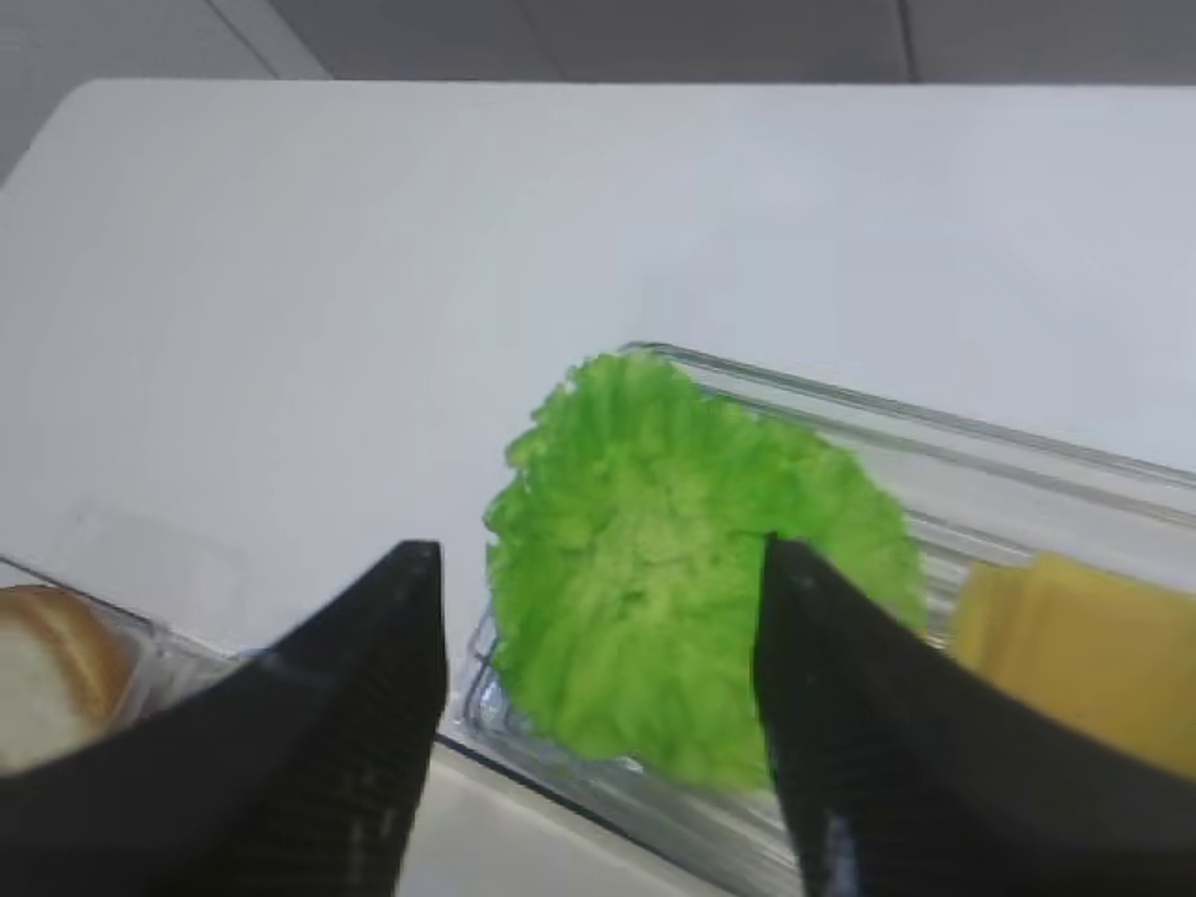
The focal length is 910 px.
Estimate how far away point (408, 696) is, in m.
0.102
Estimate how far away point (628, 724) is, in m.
0.265
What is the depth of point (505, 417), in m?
0.401
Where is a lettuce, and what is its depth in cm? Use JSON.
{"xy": [684, 561], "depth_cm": 28.5}
